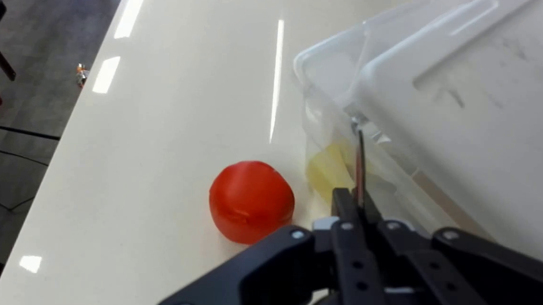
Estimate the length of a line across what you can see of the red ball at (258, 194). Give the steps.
Actual size ≈ 5.4 cm
Endpoints: (213, 220), (285, 179)
Size in the image = √((285 − 213)² + (220 − 179)²) = 83 px
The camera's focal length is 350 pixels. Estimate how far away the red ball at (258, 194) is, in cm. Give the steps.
Distance from the camera = focal length × actual size ÷ size in the image = 350 × 5.4 ÷ 83 = 22.8 cm
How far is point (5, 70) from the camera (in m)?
0.599
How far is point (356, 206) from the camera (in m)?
0.149
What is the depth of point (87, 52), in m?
1.430
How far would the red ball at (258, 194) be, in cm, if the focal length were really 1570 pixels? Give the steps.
Distance from the camera = focal length × actual size ÷ size in the image = 1570 × 5.4 ÷ 83 = 102.1 cm
